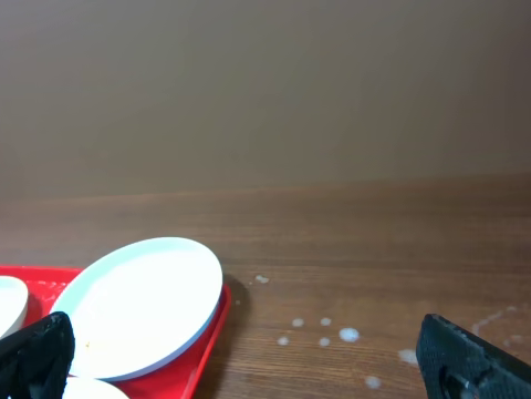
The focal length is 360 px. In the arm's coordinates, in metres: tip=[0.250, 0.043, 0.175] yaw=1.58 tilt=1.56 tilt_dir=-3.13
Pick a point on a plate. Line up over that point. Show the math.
Plate: pixel (139, 299)
Where the gripper would land: below the picture
Error right in the picture ≈ -0.150 m
Error up in the picture ≈ 0.242 m
Picture right, in the arm's axes = (cos(yaw), sin(yaw)) = (cos(1.58), sin(1.58)) = (-0.009, 1.000)
Picture up, in the arm's axes = (-sin(yaw), cos(yaw)) = (-1.000, -0.009)
Move = error right * picture right + error up * picture up = -0.150 * (-0.009, 1.000) + 0.242 * (-1.000, -0.009) = (-0.241, -0.152) m
New position = tip + move = (0.250, 0.043) + (-0.241, -0.152) = (0.009, -0.109) m
Distance to move = sqrt((-0.241)^2 + (-0.152)^2) = 0.285 m
Lined up to begin with (within 0.02 m)? 0.285 >= 0.02, so no
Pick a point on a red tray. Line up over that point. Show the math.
Red tray: pixel (172, 381)
Where the gripper would land: below the picture
Error right in the picture ≈ -0.093 m
Error up in the picture ≈ 0.137 m
Picture right, in the arm's axes = (cos(yaw), sin(yaw)) = (cos(1.58), sin(1.58)) = (-0.009, 1.000)
Picture up, in the arm's axes = (-sin(yaw), cos(yaw)) = (-1.000, -0.009)
Move = error right * picture right + error up * picture up = -0.093 * (-0.009, 1.000) + 0.137 * (-1.000, -0.009) = (-0.136, -0.094) m
New position = tip + move = (0.250, 0.043) + (-0.136, -0.094) = (0.114, -0.051) m
Distance to move = sqrt((-0.136)^2 + (-0.094)^2) = 0.165 m
Lined up to begin with (within 0.02 m)? 0.165 >= 0.02, so no
